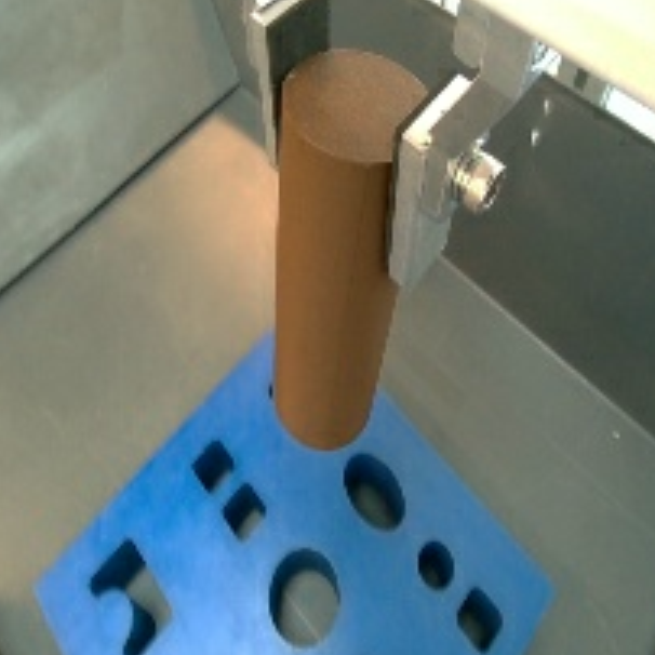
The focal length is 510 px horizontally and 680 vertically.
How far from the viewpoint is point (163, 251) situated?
48.4 centimetres

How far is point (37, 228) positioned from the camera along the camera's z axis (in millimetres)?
476

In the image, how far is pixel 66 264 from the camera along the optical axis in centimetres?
48.0

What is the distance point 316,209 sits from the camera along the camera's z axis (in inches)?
4.95

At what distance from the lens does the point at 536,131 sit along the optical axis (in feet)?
1.092

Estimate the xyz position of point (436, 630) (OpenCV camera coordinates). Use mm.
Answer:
(64, 135, 304)

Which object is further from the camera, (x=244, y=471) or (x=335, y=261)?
(x=244, y=471)

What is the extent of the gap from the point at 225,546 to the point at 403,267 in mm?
241

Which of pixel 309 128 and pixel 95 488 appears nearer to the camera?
pixel 309 128

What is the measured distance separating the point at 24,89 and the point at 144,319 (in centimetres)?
20.2

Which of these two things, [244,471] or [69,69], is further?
[69,69]

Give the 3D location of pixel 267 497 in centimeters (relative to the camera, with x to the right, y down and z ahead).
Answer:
(-4.0, 8.4, 33.7)

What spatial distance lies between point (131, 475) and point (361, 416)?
0.905ft

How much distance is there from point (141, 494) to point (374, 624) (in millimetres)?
163

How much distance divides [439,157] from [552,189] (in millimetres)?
279

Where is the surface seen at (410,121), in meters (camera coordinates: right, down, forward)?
(0.018, -0.034, 0.110)

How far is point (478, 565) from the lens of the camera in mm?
318

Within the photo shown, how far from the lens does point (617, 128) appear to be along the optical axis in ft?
0.965

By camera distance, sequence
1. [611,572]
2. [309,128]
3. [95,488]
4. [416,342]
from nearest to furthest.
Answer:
1. [309,128]
2. [611,572]
3. [95,488]
4. [416,342]

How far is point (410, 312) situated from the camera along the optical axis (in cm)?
45.3

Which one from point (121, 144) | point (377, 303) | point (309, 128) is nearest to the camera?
point (309, 128)

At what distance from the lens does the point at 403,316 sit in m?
0.451

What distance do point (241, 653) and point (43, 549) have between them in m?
0.176
